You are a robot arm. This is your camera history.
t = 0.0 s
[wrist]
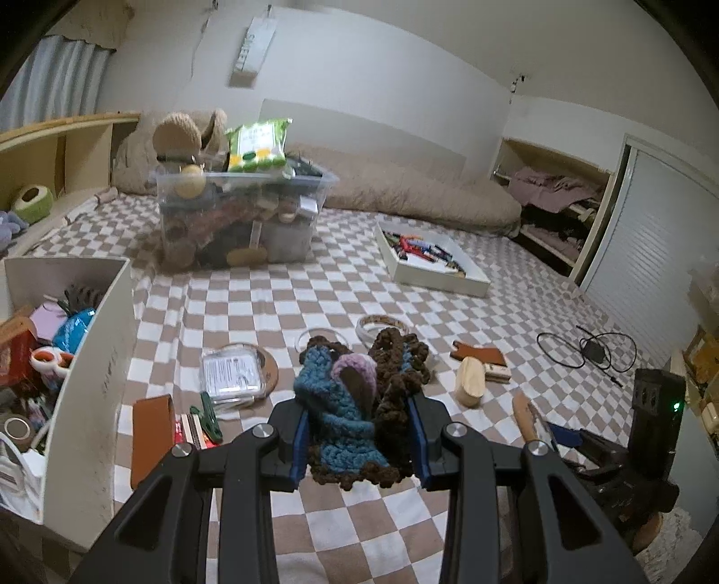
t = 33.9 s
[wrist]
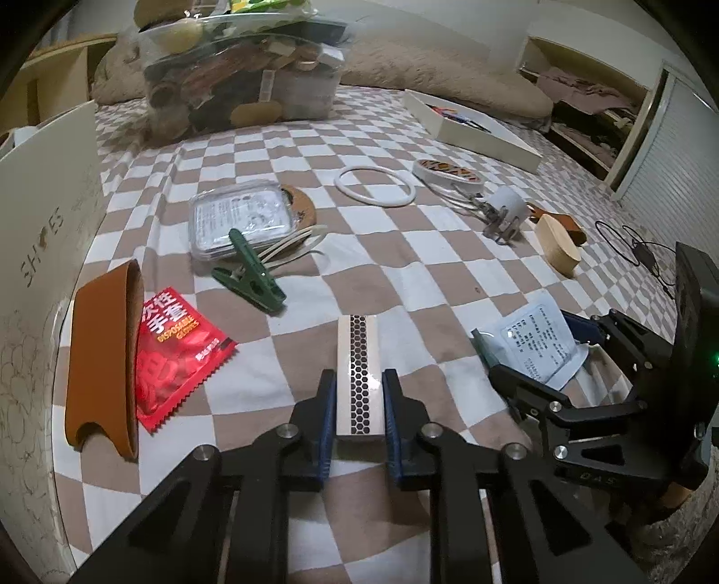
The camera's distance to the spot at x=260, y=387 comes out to 0.119 m.
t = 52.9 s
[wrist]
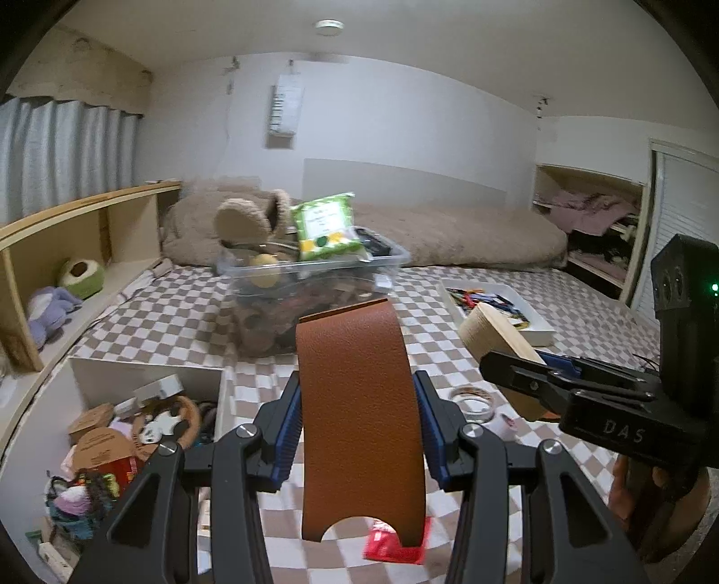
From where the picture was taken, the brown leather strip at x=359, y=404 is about 0.098 m away.
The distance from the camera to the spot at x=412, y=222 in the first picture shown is 1.103 m.
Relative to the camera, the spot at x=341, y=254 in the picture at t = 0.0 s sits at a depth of 0.686 m.
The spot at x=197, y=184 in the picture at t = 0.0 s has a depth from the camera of 0.381 m.
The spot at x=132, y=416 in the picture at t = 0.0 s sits 0.206 m from the camera.
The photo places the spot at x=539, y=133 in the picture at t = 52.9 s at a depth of 1.202 m.
